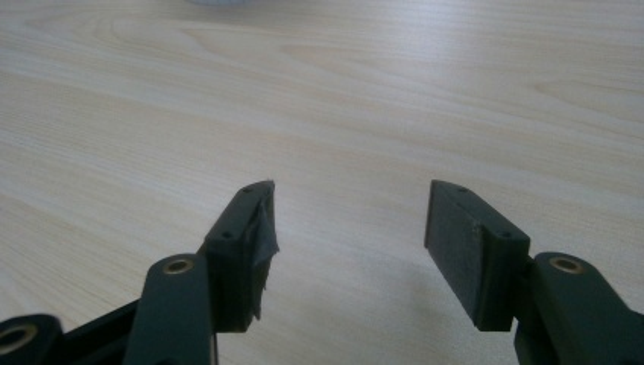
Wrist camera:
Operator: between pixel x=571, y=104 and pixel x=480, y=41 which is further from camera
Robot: pixel x=480, y=41
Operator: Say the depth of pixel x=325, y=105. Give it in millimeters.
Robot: 182
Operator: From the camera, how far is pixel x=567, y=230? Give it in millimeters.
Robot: 133
